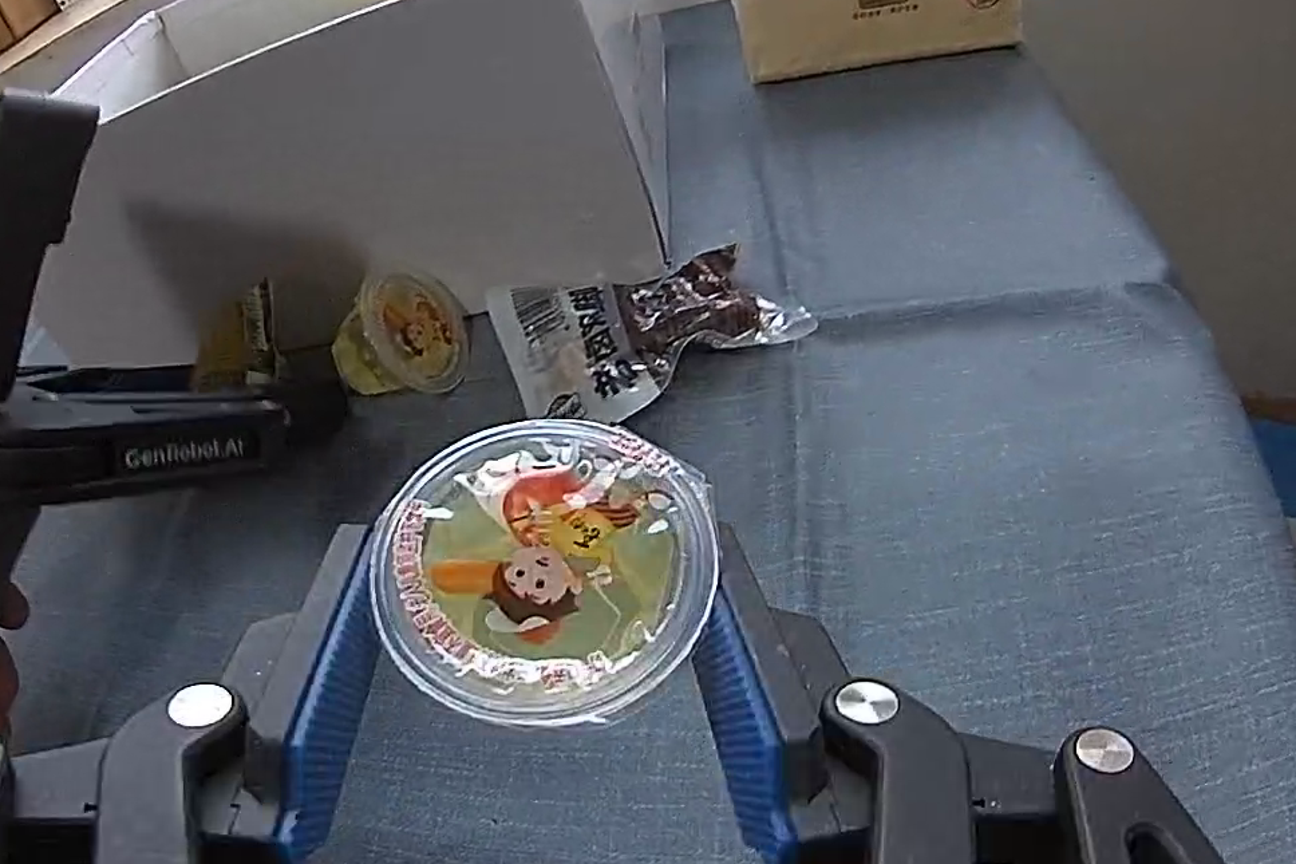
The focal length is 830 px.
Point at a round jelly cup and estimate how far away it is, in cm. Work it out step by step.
Location: (441, 610)
Opposite edges: (368, 573), (718, 573)
Apparent size = 718 − 368 = 350 px
Physical size ≈ 4.8 cm
Distance from the camera = focal length × physical size ÷ apparent size = 830 × 4.8 ÷ 350 = 11.4 cm
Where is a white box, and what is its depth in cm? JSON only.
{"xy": [403, 89], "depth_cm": 24.1}
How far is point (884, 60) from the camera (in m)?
0.33
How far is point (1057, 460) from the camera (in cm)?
17.5
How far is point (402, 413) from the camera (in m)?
0.28
